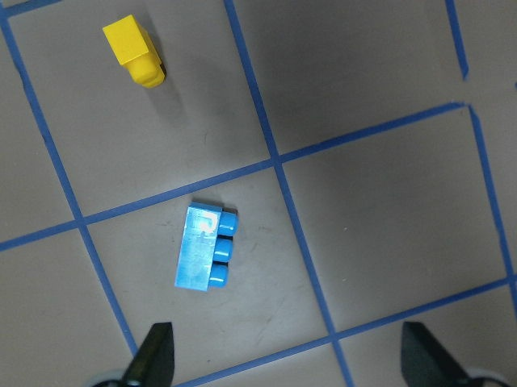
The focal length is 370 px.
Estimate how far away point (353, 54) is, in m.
0.424
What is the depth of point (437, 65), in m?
0.431
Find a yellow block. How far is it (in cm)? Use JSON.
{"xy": [133, 48], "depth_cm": 35.4}
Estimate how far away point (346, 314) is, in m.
0.471
